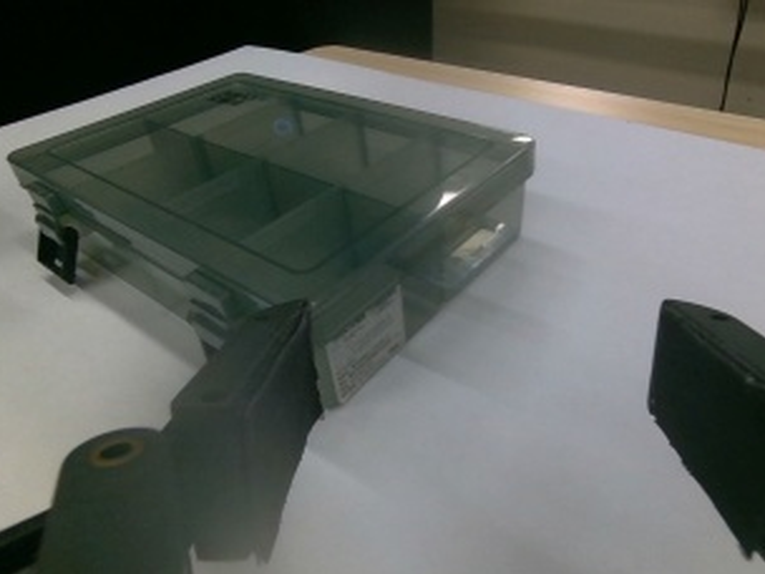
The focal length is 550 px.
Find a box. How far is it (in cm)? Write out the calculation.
Pixel: (262, 192)
Edges: (21, 179), (468, 280)
Apparent size = sqrt((468 - 21)^2 + (280 - 179)^2) = 458 px
Real size ≈ 19.8 cm
Distance = focal length * real size / apparent size = 550 * 19.8 / 458 = 23.8 cm
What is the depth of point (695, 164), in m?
0.294
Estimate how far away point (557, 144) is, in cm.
32.3
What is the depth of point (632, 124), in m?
0.338
